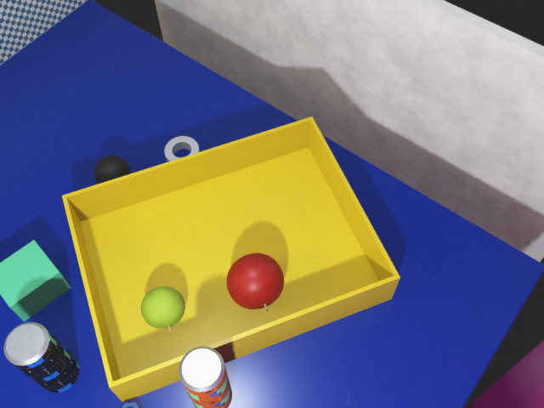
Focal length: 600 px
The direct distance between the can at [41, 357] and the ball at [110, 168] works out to 0.329 m.
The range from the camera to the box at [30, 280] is 0.838 m.
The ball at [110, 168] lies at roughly 0.937 m from the camera.
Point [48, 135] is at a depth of 1.041 m.
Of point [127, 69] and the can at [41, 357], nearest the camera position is the can at [41, 357].
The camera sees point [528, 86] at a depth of 0.914 m.
